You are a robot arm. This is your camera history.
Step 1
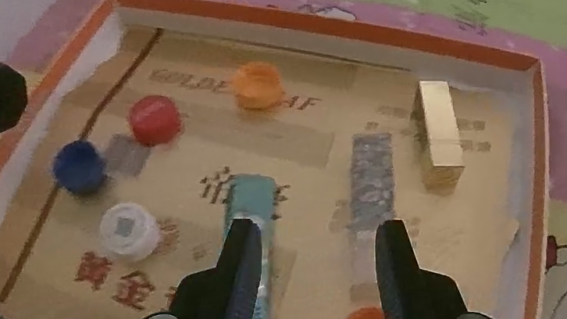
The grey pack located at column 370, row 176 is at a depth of 0.232 meters.
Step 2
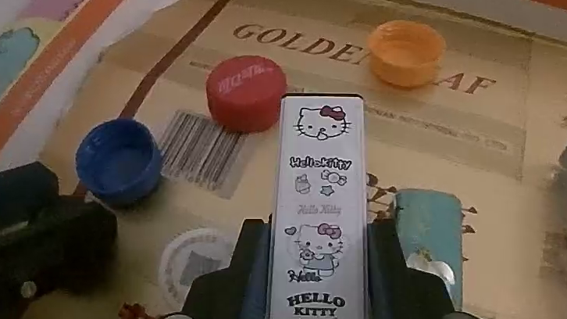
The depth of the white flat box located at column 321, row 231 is 0.119 meters.
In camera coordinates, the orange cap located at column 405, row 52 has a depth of 0.192 meters.
